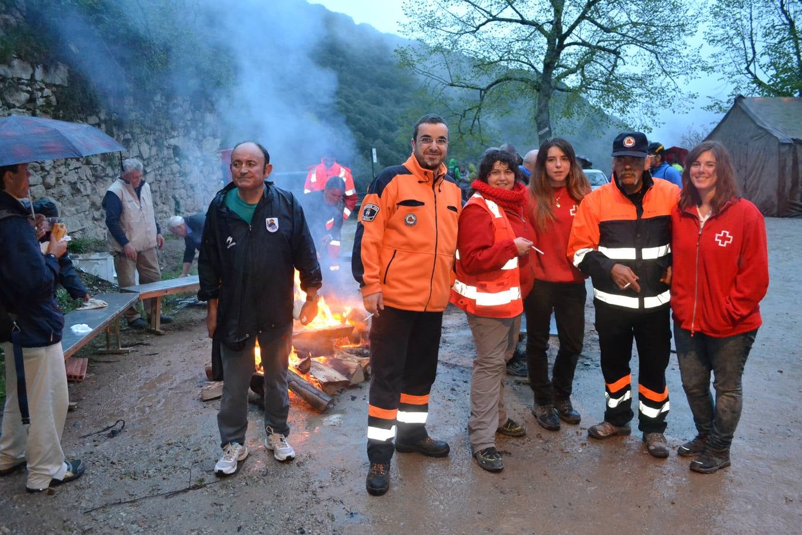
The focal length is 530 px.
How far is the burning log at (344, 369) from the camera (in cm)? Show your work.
Edges: (332, 357), (361, 383)
Physical size ≈ 35.9 cm
Size in the image = √((361 − 332)² + (383 − 357)²) = 39 px
Depth = focal length × physical size ÷ size in the image = 530 × 35.9 ÷ 39 = 487.9 cm
